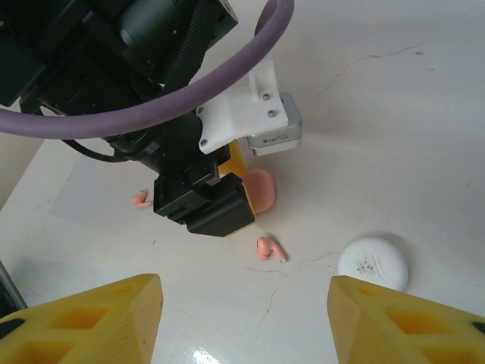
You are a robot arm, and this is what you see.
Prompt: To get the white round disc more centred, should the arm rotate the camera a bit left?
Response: no

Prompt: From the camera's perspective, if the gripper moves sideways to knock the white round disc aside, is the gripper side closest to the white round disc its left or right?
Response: right

